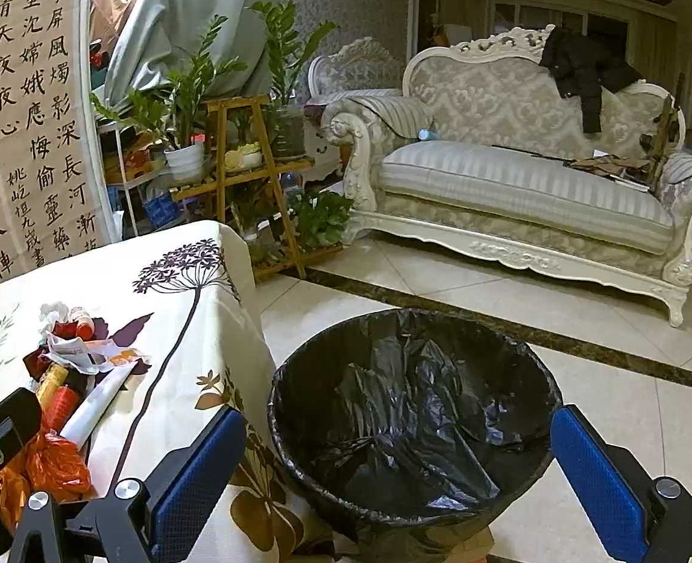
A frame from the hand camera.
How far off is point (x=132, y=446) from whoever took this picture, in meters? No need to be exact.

0.20 m

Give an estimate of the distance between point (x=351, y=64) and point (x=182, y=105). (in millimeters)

2395 mm

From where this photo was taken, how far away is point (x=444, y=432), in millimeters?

319 mm

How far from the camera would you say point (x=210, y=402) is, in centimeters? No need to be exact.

23 cm

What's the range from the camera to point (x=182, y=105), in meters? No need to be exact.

1.13 m

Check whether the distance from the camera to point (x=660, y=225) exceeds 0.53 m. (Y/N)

Y

